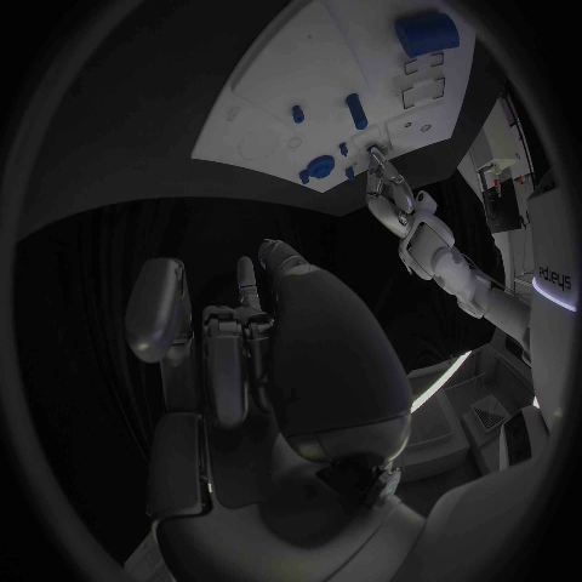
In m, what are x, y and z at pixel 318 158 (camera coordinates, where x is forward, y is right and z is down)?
(0.285, 0.063, -0.216)

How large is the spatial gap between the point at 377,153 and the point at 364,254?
85.1 centimetres

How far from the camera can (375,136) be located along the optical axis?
22.1 centimetres

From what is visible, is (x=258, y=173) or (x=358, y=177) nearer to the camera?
(x=258, y=173)

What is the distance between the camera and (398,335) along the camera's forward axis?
100.6 centimetres

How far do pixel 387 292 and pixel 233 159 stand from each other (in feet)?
3.636

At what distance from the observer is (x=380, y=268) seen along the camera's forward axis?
992 mm

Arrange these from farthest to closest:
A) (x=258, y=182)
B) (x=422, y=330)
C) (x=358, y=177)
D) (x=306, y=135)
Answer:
(x=422, y=330) > (x=358, y=177) > (x=258, y=182) > (x=306, y=135)

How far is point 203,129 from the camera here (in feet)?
0.490

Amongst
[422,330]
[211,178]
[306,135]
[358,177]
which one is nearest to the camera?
[306,135]

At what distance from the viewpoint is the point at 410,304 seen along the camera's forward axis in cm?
95.5

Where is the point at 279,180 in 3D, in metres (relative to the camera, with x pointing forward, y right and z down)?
(0.345, -0.018, -0.207)

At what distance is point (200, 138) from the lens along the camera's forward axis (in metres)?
0.160

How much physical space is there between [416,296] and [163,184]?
1.350 meters

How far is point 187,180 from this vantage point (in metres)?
0.231

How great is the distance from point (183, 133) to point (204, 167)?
0.255 feet

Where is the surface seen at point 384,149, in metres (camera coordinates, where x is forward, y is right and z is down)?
(0.270, 0.217, -0.252)

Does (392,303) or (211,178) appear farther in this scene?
(392,303)

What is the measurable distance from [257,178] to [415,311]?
47.48 inches

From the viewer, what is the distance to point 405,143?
0.239 meters

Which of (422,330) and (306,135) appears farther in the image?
(422,330)

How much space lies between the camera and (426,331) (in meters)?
0.948

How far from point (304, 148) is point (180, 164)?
0.212 meters
